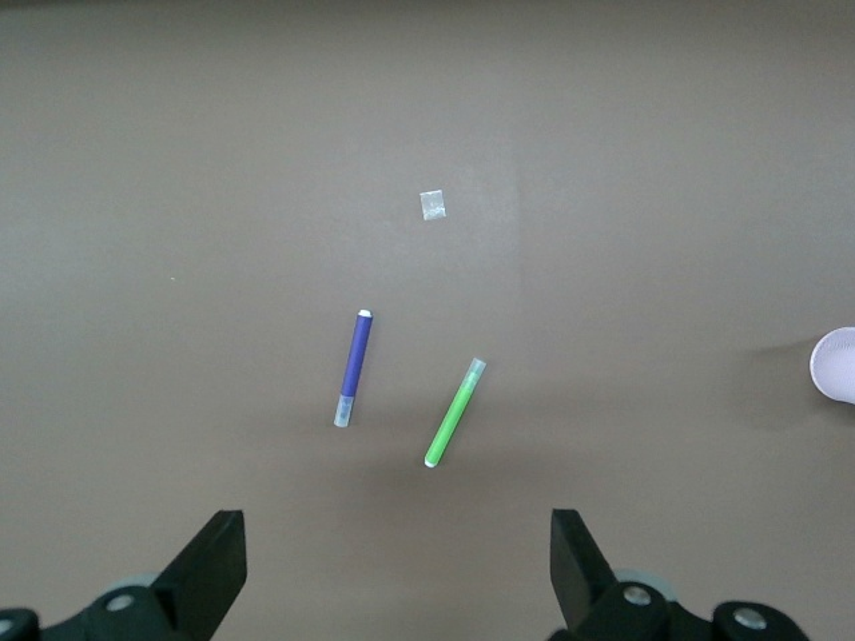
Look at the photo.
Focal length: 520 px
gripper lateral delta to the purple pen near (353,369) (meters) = 0.077 to the left
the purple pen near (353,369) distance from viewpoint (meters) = 0.572
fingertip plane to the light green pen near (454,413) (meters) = 0.400
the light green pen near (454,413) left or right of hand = right
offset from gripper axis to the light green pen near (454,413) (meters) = 0.035 to the right, then 0.068 down
